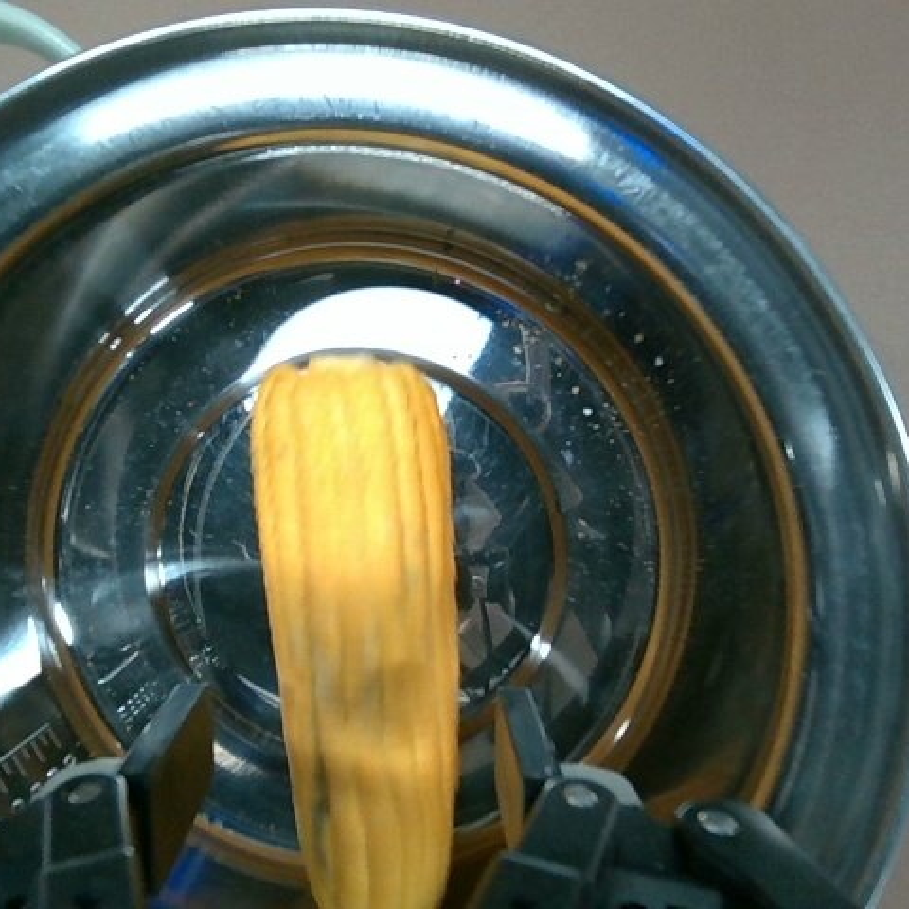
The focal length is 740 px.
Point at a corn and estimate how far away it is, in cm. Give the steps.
Pixel: (353, 627)
Edge pixels: (272, 638), (459, 626)
Apparent size = sqrt((459 - 272)^2 + (638 - 626)^2) = 187 px
Actual size ≈ 4.6 cm
Depth = focal length * actual size / apparent size = 740 * 4.6 / 187 = 18.2 cm
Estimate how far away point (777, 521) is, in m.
0.16
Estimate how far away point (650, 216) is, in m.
0.14
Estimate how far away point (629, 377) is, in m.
0.20
